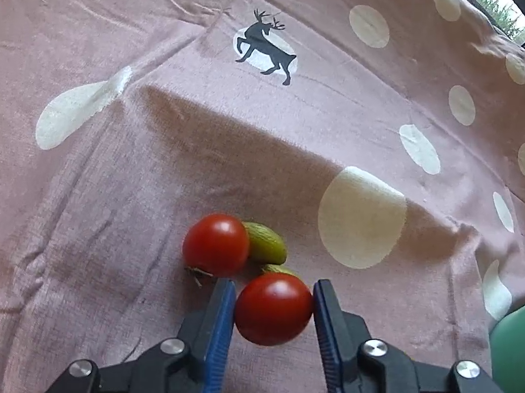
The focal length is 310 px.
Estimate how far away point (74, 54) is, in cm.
16.7
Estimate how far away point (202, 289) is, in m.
0.143
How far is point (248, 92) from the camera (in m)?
0.214
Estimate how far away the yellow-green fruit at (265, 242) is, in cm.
15.9
